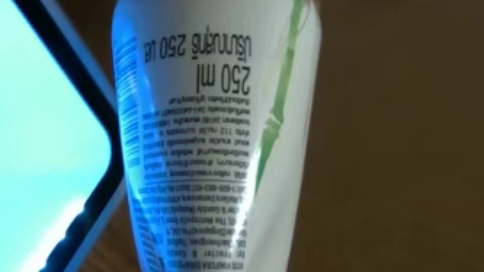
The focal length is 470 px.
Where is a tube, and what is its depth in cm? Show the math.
Pixel: (215, 31)
Opposite edges: (126, 178), (299, 180)
Apparent size = sqrt((299 - 126)**2 + (180 - 178)**2) = 173 px
Physical size ~ 3.8 cm
Depth = focal length * physical size / apparent size = 470 * 3.8 / 173 = 10.3 cm
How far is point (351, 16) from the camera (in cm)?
18.7
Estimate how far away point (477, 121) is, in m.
0.214
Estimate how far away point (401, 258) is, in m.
0.291
